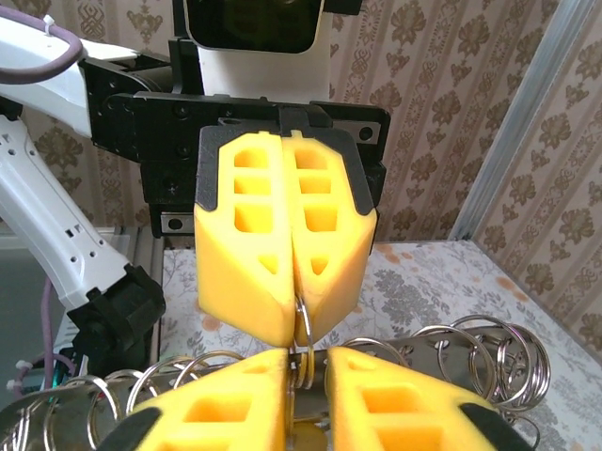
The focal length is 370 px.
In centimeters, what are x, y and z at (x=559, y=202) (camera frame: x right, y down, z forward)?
(51.4, -4.6, 73.1)

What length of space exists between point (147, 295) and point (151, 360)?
0.12 m

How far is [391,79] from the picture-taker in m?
0.68

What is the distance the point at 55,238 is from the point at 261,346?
306mm

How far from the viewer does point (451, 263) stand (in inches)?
31.39

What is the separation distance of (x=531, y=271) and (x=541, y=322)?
5.70 inches

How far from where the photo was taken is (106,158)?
0.62 meters

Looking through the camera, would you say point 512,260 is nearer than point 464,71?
No

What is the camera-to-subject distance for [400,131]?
751mm

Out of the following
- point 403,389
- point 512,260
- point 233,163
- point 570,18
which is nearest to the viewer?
point 403,389

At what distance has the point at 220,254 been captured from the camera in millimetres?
91

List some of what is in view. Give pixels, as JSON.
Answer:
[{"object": "keyring", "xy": [303, 324]}]

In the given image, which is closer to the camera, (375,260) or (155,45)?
(155,45)

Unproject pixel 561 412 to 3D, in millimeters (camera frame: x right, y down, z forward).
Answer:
(372, 272, 525)

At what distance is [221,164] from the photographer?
10.7 centimetres

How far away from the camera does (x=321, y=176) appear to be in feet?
0.36

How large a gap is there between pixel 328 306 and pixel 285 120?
69mm

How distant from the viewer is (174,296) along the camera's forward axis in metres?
0.58
